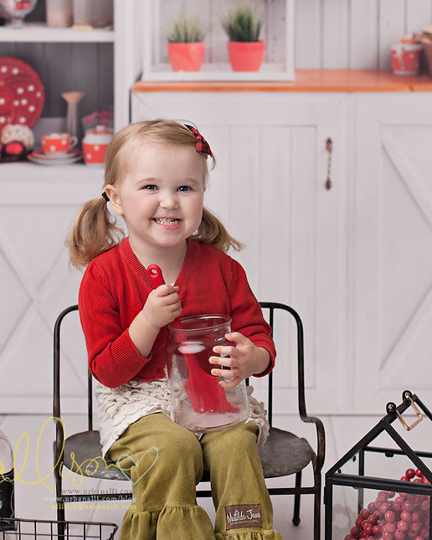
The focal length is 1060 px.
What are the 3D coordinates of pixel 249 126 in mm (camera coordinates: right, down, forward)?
(100, -425, 3134)

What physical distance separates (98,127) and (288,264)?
73cm

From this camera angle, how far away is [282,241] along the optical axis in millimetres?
3204

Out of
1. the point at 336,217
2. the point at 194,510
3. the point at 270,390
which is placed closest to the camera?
the point at 194,510

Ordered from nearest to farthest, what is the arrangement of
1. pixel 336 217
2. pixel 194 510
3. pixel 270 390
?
pixel 194 510, pixel 270 390, pixel 336 217

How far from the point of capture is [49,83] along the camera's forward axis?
3552 millimetres

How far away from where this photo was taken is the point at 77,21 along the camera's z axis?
10.7ft

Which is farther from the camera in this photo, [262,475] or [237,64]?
[237,64]

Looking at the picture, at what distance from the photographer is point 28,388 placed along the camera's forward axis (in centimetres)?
326

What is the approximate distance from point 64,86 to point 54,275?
2.37ft

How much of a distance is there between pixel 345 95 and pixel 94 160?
79cm

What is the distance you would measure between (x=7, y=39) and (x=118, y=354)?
4.53 ft

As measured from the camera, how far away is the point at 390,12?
3.58 m

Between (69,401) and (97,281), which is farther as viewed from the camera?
(69,401)

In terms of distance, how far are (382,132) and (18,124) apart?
1180 millimetres

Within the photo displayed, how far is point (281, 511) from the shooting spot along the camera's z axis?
8.66 feet

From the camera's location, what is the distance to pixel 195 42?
3.26 metres

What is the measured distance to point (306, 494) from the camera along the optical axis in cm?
248

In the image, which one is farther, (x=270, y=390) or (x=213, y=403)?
(x=270, y=390)

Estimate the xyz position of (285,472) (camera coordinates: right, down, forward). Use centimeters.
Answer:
(14, 42, 220)

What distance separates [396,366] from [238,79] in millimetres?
996

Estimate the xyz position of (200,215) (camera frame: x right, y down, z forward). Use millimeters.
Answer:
(-32, -113, 2196)

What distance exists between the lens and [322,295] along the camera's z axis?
3233 millimetres
